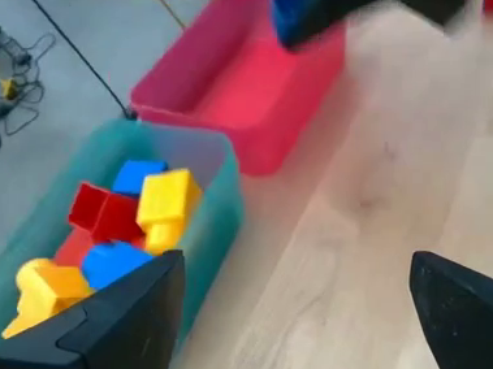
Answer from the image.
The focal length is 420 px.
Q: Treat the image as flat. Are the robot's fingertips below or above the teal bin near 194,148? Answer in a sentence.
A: In the image, the robot's fingertips are below the teal bin near 194,148.
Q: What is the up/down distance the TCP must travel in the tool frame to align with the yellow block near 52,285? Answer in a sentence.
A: To line the gripper up with the yellow block near 52,285 in its own frame, it must move 7.4 cm down.
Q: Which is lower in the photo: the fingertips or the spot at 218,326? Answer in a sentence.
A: The spot at 218,326 is lower in the photo.
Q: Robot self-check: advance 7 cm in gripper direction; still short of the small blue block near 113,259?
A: yes
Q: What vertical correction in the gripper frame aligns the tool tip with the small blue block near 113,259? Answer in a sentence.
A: The up/down move of the end effector in its own frame that lines it up with the small blue block near 113,259 is 6.0 cm down.
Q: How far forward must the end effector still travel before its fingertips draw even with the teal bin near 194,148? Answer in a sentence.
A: Looking down the gripper's axis, the fingertips are behind the teal bin by 20.6 cm.
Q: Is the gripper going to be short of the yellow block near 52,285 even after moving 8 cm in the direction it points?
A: yes
